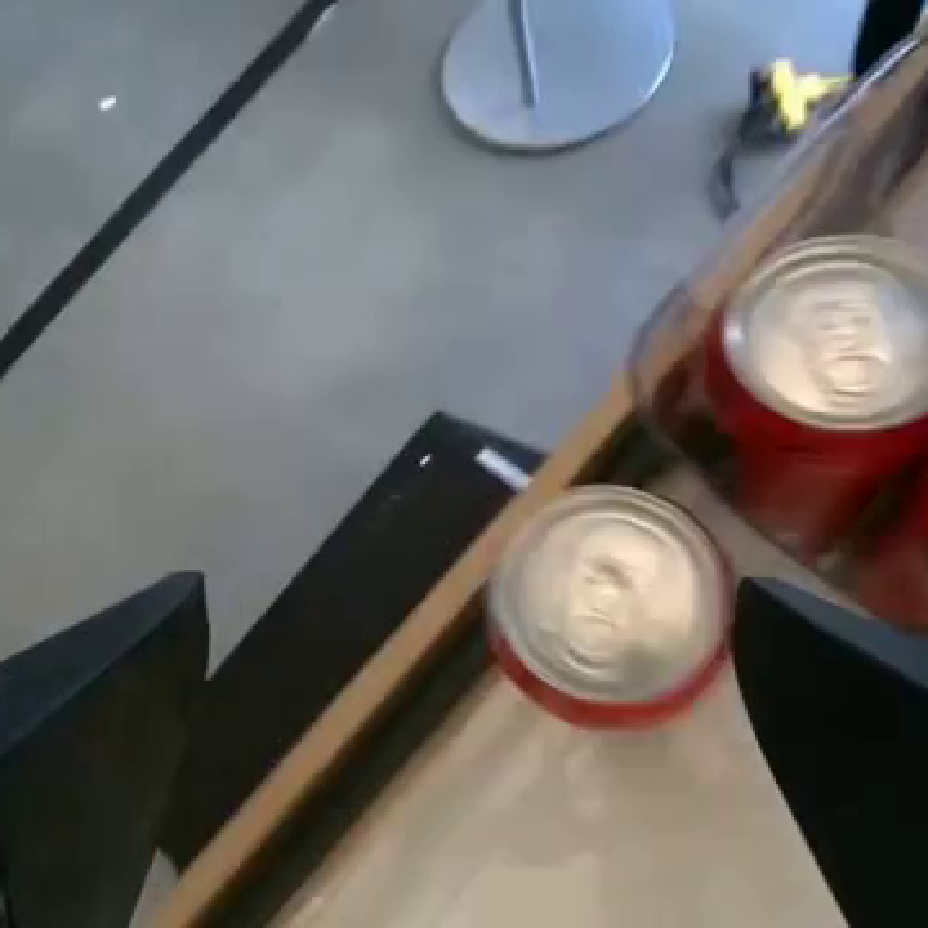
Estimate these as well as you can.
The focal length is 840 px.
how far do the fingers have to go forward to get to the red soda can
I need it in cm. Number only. 9
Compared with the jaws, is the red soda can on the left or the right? right
